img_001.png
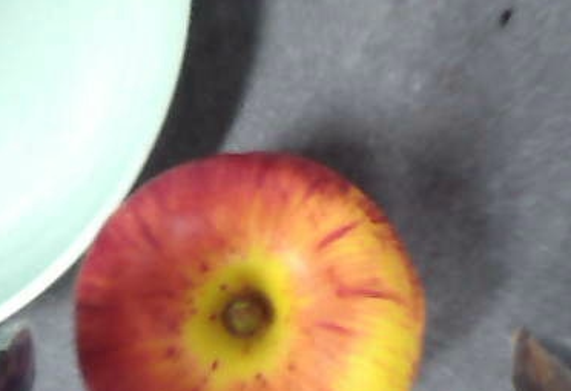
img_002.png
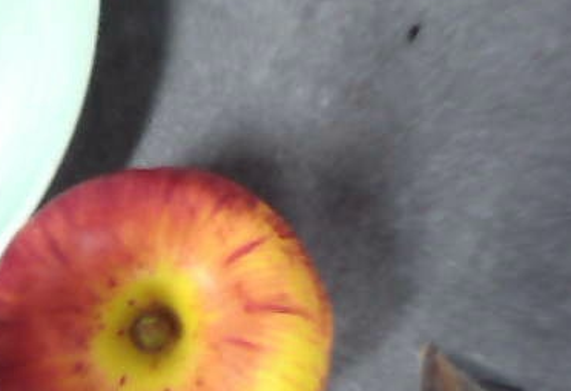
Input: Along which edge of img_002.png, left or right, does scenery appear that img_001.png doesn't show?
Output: right
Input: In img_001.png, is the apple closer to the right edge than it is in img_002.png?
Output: yes
